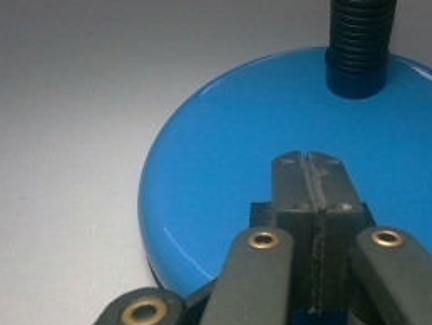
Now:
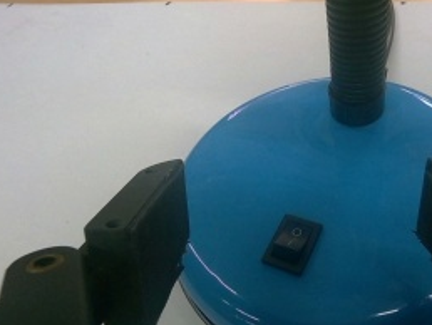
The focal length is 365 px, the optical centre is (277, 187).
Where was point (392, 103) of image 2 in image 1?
[393, 74]
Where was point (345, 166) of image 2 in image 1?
[344, 142]
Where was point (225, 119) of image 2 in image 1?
[207, 87]
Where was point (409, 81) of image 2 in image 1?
[408, 53]
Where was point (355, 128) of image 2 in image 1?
[354, 100]
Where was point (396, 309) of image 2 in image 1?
hidden
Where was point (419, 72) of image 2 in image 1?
[417, 47]
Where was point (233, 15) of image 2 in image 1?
out of view
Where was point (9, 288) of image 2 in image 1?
on the gripper
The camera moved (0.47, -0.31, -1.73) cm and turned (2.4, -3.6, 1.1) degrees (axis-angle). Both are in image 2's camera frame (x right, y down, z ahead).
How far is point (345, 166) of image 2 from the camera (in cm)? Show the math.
Match in image 1: (344, 142)
Lens distortion: small
With the camera's turn undone = (344, 142) rotated by (-2.4, 3.6, -1.1) degrees = (367, 155)
Disparity in x = 367 - 345 = 22 px
Pixels from centre = 367 - 277 = 90 px
Depth = (focal length · move right - pixels from centre · move ahead) / disparity = (365 · 0.47 - 90 · (-1.73)) / 22 = (171.55 - (-155.7)) / 22 = 327.25 / 22 = 14.9 cm
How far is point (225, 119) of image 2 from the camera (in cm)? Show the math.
Match in image 1: (207, 87)
Lens distortion: small
With the camera's turn undone = (207, 87) rotated by (-2.4, 3.6, -1.1) degrees = (229, 105)
Disparity in y = 105 - 119 = -14 px
Pixels from centre = 105 - 187 = -82 px
Depth = (focal length · move down - pixels from centre · move ahead) / disparity = (365 · (-0.31) - (-82) · (-1.73)) / (-14) = (-113.15 - 141.86) / (-14) = -255.01 / (-14) = 18.2 cm
